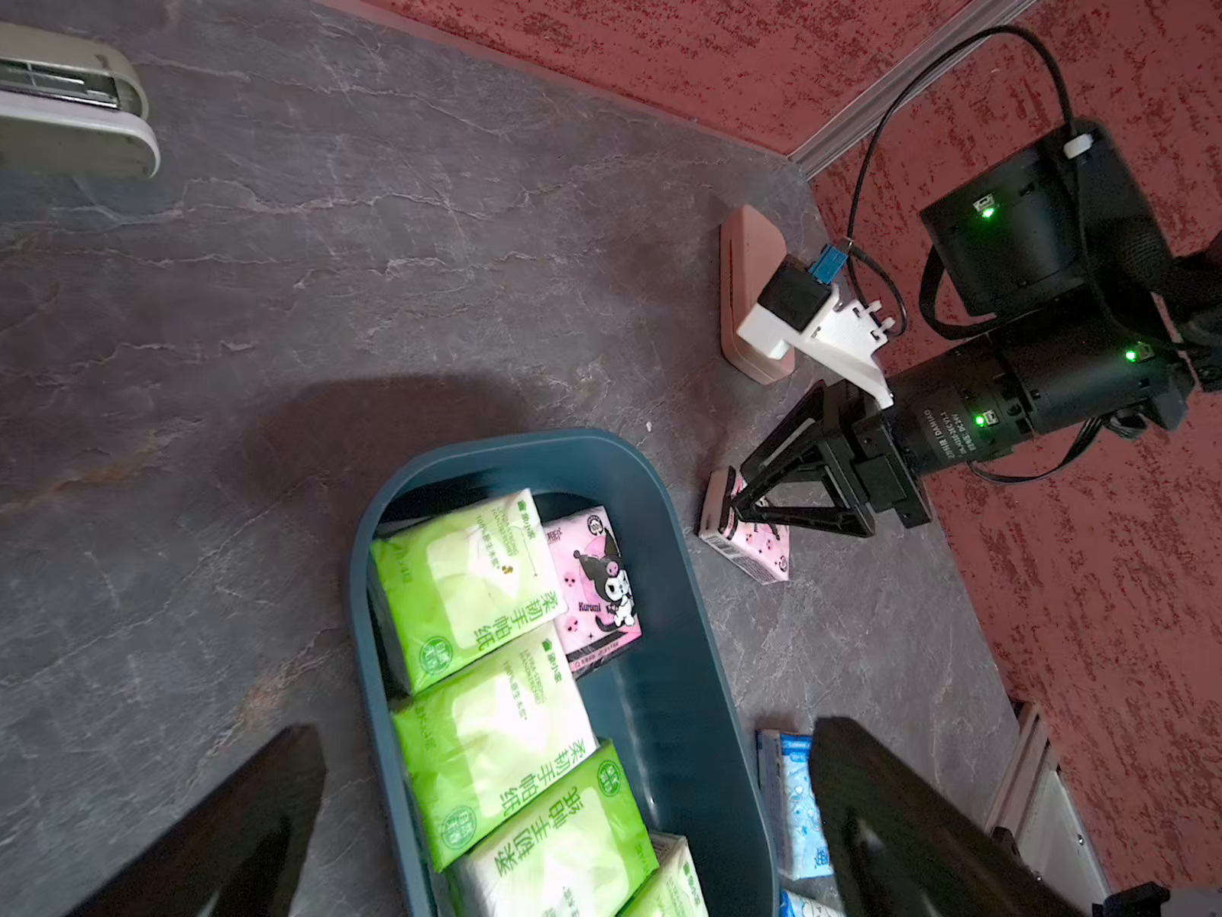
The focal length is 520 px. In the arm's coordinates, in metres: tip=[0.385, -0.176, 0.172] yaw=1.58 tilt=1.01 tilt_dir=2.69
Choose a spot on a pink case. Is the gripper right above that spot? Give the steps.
Pink case: pixel (596, 625)
Going straight down, the gripper lands at: (391, 717)
Gap right in the image: about 0.107 m
Gap up in the image: about 0.035 m
Image right, in the arm's axes = (cos(yaw), sin(yaw)) = (cos(1.58), sin(1.58)) = (-0.009, 1.000)
Image up, in the arm's axes = (-sin(yaw), cos(yaw)) = (-1.000, -0.009)
Move = gap right * image right + gap up * image up = 0.107 * (-0.009, 1.000) + 0.035 * (-1.000, -0.009) = (-0.036, 0.107) m
New position = tip + move = (0.385, -0.176) + (-0.036, 0.107) = (0.349, -0.069) m
Length of the move = sqrt((-0.036)^2 + 0.107^2) = 0.113 m
Lined up (within 0.02 m)? 0.113 >= 0.02, so no
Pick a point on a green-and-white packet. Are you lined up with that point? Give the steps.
Green-and-white packet: pixel (494, 733)
Going straight down, the gripper lands at: (391, 717)
Gap right in the image: about 0.038 m
Gap up in the image: about -0.006 m
Image right, in the arm's axes = (cos(yaw), sin(yaw)) = (cos(1.58), sin(1.58)) = (-0.009, 1.000)
Image up, in the arm's axes = (-sin(yaw), cos(yaw)) = (-1.000, -0.009)
Move = gap right * image right + gap up * image up = 0.038 * (-0.009, 1.000) + (-0.006) * (-1.000, -0.009) = (0.006, 0.038) m
New position = tip + move = (0.385, -0.176) + (0.006, 0.038) = (0.391, -0.138) m
Length of the move = sqrt(0.006^2 + 0.038^2) = 0.038 m
Lined up (within 0.02 m)? 0.038 >= 0.02, so no
